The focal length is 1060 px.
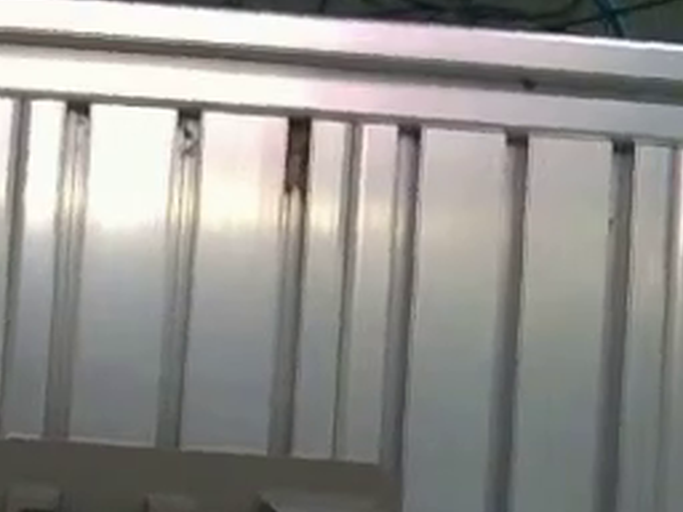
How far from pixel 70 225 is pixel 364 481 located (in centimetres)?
13.8

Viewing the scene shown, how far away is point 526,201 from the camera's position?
1.334 feet

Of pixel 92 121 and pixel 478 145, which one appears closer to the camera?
pixel 92 121

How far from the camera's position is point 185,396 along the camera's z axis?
1.220 ft

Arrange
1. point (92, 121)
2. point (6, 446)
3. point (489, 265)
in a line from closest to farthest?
point (6, 446) < point (92, 121) < point (489, 265)

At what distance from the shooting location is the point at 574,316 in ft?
1.339

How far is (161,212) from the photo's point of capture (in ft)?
1.230

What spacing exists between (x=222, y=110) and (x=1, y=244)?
0.093m

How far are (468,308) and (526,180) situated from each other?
0.170ft

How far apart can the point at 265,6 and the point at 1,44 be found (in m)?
0.907

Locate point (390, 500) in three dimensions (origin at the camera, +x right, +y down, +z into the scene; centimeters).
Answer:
(1.6, 8.5, 37.8)

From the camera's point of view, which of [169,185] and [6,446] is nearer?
[6,446]

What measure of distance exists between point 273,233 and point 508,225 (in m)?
0.088

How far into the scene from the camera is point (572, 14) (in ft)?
4.393

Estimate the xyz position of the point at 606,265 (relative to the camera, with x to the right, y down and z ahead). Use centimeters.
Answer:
(9.6, 0.4, 41.6)

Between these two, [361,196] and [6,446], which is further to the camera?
[361,196]

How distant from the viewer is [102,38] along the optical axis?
1.227 feet

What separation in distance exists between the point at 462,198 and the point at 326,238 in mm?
52

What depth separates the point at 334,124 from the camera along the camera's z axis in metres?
0.391

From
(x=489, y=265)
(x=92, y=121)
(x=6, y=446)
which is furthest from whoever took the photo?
(x=489, y=265)

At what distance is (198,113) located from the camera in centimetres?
38.5

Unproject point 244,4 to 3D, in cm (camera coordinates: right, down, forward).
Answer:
(-11.5, -29.4, 124.7)

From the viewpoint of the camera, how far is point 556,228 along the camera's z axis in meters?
0.409
